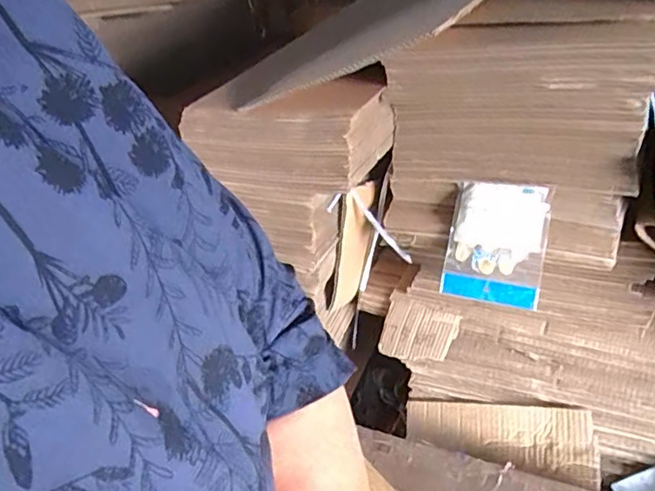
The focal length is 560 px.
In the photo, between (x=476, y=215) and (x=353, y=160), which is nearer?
(x=353, y=160)

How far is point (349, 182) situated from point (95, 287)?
0.58 metres

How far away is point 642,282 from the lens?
771mm

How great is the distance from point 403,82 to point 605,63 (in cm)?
24.7

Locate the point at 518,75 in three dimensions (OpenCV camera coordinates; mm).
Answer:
(232, -206, 683)

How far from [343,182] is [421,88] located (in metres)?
0.17

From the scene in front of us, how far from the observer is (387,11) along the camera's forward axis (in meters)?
1.14

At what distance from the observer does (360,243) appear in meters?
0.98

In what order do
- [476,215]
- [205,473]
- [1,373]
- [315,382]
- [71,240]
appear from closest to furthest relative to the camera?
[1,373] < [71,240] < [205,473] < [315,382] < [476,215]

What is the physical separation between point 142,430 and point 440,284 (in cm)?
72.3

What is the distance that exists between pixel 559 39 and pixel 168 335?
0.61 metres

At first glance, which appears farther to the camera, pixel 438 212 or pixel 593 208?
pixel 438 212

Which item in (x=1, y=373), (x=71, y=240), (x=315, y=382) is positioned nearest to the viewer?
(x=1, y=373)

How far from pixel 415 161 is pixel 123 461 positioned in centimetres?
71.4

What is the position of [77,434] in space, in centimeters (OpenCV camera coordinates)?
(-7.6, 5.8, 17.2)

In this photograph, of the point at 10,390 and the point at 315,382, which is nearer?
the point at 10,390

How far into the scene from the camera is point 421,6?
104.8 centimetres

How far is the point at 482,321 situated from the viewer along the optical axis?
0.87m

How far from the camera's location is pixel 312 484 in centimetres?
30.3

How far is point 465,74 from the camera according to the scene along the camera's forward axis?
28.00 inches

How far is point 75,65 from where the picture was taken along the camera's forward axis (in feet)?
0.62

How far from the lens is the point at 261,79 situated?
0.95 meters

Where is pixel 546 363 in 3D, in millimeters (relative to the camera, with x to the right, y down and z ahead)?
(324, 175, 829)
